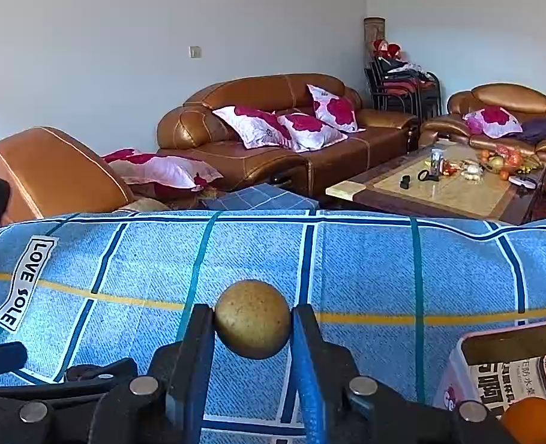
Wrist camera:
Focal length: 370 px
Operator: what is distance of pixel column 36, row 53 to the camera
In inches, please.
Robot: approximately 64.6 in
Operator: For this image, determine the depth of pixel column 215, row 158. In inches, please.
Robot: approximately 76.5 in
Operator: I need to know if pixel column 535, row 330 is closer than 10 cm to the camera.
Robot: no
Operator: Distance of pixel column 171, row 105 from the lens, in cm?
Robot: approximately 240.9 cm
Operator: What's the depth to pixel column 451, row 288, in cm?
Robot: approximately 22.8 cm
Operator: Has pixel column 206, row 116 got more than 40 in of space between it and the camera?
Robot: yes
